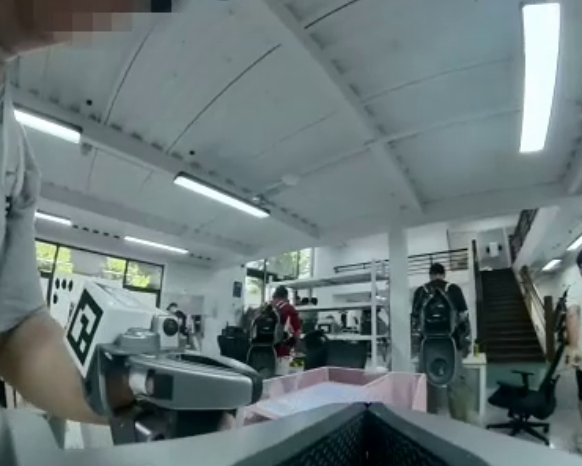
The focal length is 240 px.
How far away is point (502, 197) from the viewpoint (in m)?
2.305

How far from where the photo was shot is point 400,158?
236.9 centimetres

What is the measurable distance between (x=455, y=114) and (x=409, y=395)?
86.51 inches

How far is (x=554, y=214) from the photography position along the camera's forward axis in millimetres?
2128

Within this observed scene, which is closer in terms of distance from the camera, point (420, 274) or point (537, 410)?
point (537, 410)

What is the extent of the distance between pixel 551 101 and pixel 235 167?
2.993 m

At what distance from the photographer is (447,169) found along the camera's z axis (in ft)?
7.654

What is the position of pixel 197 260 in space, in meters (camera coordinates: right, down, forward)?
(-2.369, 0.625, 6.208)

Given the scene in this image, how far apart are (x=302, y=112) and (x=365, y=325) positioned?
100.13 inches

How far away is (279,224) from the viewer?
4294mm

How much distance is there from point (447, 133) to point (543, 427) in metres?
3.014

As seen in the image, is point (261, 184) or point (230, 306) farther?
point (230, 306)

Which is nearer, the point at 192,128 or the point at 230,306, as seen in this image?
the point at 192,128

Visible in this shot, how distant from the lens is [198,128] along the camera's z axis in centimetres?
236.9

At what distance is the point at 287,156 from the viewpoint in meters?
2.675

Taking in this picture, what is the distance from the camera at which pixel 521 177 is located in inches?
79.26

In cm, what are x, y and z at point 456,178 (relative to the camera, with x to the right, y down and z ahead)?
(190.5, -75.0, 242.3)

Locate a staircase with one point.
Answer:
[518, 312]
